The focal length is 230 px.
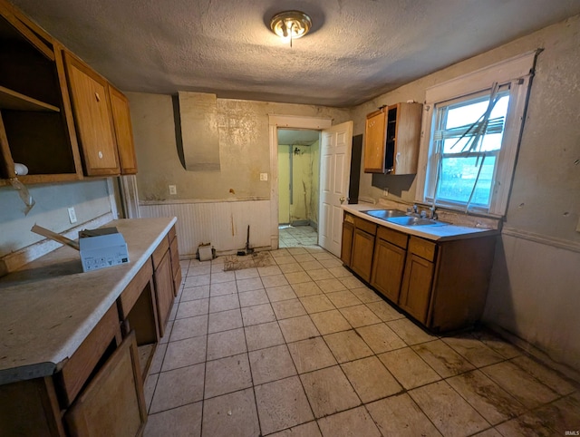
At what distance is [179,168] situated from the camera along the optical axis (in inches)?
128

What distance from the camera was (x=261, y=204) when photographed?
366 centimetres

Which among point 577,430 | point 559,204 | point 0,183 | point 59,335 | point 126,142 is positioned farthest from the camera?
point 126,142

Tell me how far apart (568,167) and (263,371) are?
244 centimetres

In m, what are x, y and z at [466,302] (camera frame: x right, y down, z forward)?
(1.48, 0.71, 1.94)

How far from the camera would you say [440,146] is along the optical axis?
234cm

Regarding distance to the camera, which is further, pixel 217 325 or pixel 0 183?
pixel 217 325

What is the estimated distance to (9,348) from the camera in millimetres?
693

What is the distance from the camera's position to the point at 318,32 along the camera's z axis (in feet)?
5.45

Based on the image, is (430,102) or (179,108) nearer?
(430,102)

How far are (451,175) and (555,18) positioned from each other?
3.87 ft

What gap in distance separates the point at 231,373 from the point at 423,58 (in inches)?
116

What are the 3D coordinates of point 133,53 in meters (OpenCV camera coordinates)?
(-1.34, -1.41, 1.97)

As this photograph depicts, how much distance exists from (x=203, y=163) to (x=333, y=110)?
7.12 feet

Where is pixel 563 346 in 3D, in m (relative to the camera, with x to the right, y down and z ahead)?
(1.86, 0.87, 1.57)

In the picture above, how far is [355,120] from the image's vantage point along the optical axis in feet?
11.9

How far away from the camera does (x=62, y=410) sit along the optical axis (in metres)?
0.69

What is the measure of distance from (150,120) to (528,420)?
436cm

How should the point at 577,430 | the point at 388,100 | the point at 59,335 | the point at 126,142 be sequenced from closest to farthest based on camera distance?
the point at 59,335 < the point at 577,430 < the point at 126,142 < the point at 388,100

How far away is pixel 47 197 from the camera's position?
1.56m

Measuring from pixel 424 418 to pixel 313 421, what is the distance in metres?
0.63

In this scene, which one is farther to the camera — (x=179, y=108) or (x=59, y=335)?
(x=179, y=108)

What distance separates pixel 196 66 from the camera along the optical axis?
221cm
